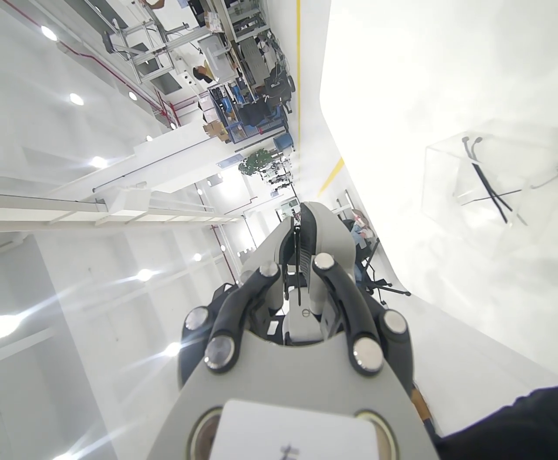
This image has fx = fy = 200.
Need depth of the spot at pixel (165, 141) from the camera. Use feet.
Maybe 15.2 feet.
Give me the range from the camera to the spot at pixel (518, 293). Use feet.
Somewhere near 0.7 feet.
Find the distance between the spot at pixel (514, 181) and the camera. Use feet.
0.6 feet, roughly.
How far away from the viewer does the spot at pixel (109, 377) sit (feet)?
10.6 feet.
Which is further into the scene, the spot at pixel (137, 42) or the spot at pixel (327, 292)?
The spot at pixel (137, 42) is farther.
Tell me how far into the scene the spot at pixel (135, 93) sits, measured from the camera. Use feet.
17.2 feet.
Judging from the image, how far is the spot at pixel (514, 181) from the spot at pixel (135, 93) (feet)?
Just about 24.7 feet.
